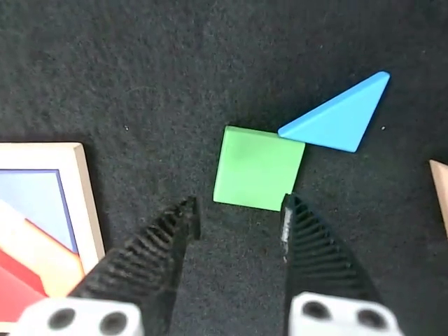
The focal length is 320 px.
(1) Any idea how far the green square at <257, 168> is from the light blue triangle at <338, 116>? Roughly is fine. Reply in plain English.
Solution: ~0.04 m
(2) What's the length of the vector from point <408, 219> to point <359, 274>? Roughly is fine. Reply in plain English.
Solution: approx 0.09 m
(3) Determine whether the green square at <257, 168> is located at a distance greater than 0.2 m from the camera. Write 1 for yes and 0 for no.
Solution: 0
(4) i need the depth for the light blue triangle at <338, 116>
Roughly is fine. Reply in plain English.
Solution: About 0.14 m.
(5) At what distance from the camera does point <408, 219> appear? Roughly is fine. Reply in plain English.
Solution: Roughly 0.16 m.
